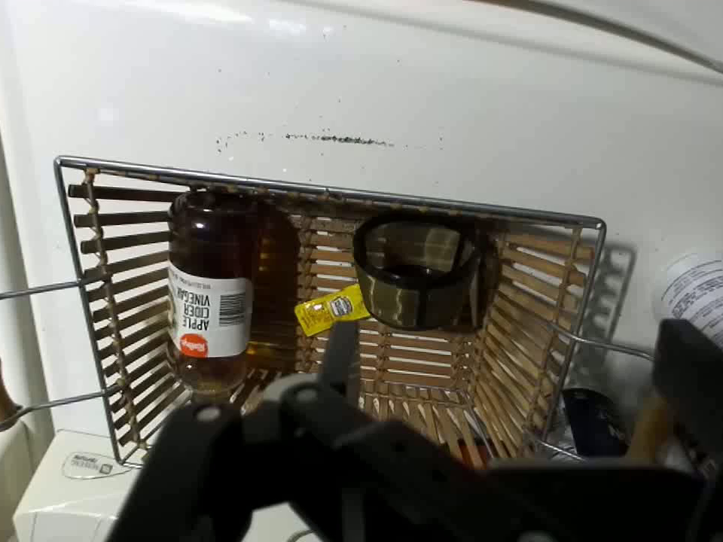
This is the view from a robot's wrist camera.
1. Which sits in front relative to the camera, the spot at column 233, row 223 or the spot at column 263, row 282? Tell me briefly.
Looks like the spot at column 233, row 223.
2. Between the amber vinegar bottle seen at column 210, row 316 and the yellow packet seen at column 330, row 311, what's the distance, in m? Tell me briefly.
Somewhere around 0.098 m.
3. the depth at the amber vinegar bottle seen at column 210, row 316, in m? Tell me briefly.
About 0.426 m.
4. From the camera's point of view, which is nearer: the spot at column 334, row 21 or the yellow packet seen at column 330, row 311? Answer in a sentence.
The spot at column 334, row 21 is in front.
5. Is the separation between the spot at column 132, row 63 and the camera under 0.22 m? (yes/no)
no
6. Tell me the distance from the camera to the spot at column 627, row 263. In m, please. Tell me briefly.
Approximately 0.424 m.
